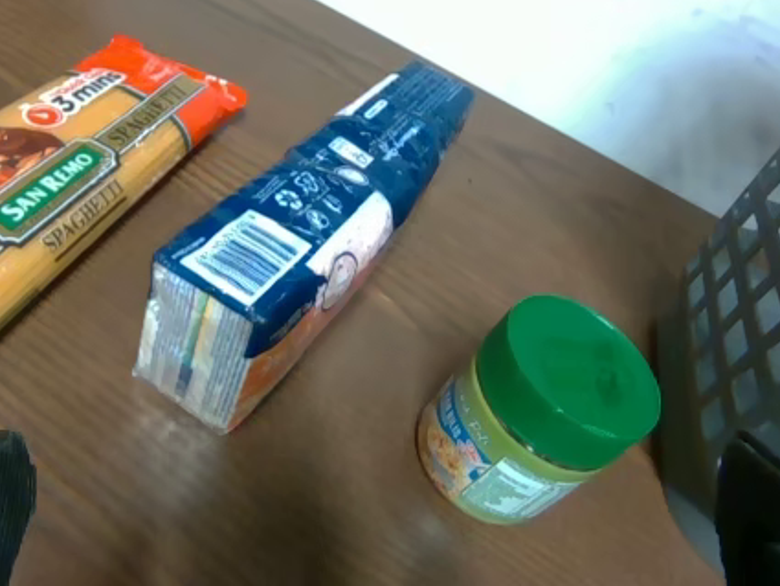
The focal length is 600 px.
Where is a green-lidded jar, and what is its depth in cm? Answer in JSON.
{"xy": [529, 421], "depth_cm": 21.6}
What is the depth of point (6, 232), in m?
0.248
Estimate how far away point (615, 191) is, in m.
0.529
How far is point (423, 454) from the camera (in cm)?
27.0
